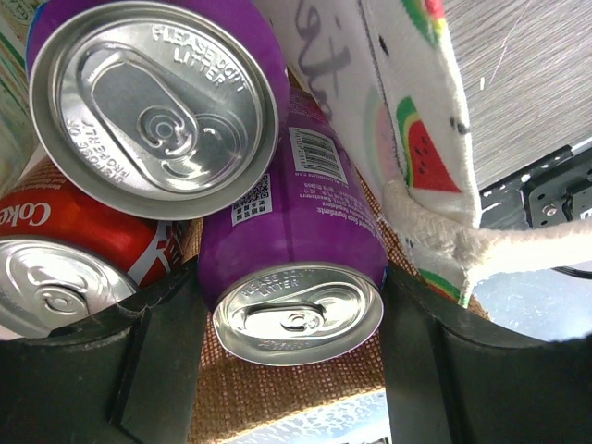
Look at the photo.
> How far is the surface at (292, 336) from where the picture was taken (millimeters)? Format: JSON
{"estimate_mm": 119}
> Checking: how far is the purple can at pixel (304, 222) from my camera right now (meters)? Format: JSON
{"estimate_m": 0.104}
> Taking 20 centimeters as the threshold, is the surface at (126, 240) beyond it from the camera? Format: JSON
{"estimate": false}
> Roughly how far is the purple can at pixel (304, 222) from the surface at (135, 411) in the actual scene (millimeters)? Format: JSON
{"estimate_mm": 61}
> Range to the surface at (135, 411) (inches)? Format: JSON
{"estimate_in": 3.0}
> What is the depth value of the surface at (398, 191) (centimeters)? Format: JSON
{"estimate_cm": 9.5}
